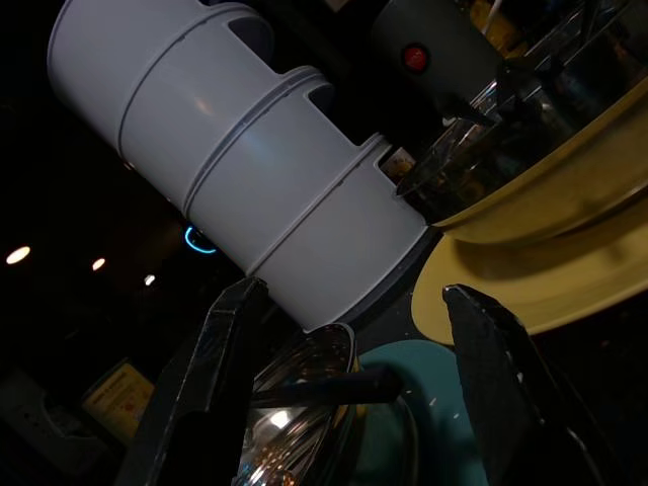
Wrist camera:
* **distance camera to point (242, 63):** 427 millimeters
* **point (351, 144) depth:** 438 millimeters
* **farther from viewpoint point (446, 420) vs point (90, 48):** Point (90, 48)
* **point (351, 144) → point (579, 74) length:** 305 millimeters
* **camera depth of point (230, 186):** 425 millimeters
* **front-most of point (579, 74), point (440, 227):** Point (579, 74)
